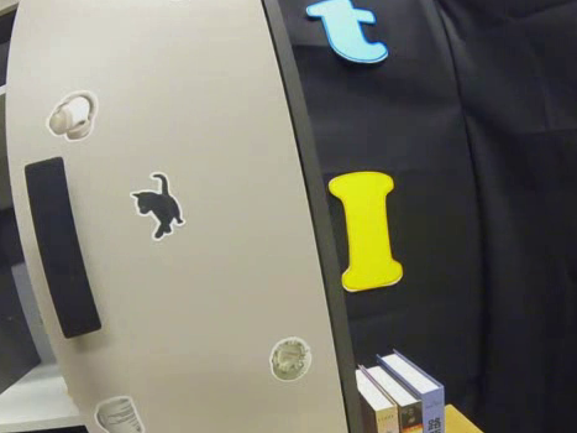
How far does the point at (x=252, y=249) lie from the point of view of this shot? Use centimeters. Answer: 35.0 centimeters
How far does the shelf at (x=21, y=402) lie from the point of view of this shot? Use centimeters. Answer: 38.0 centimeters
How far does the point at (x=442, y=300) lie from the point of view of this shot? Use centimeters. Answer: 93.7 centimeters
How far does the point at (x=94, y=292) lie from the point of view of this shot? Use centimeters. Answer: 28.6 centimeters
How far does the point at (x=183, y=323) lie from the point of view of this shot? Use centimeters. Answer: 31.5 centimeters
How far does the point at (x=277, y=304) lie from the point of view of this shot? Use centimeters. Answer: 35.4 centimeters
